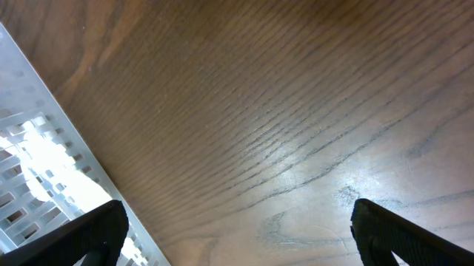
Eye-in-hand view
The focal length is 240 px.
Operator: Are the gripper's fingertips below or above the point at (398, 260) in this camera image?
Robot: above
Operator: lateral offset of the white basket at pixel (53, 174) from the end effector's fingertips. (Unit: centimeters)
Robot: left: 15.1 centimeters
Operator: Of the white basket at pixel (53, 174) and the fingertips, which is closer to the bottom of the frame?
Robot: the fingertips
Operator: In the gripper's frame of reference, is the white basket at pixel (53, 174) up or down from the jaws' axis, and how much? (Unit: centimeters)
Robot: down: 4.3 centimeters
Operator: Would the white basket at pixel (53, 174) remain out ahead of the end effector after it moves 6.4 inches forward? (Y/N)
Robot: N
